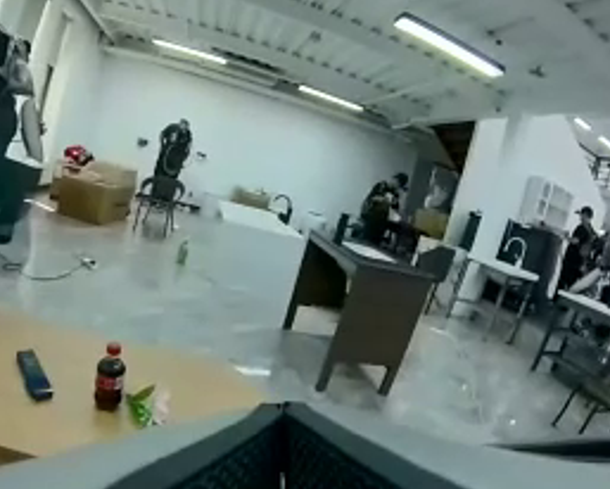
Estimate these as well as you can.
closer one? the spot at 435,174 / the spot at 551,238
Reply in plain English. Of the spot at 551,238 and the spot at 435,174, the one nearer the lens is the spot at 551,238.
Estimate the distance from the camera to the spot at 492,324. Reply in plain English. In camera coordinates, the spot at 492,324 has a depth of 12 feet.
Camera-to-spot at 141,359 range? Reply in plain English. From where the picture was taken, the spot at 141,359 is about 3 feet away.
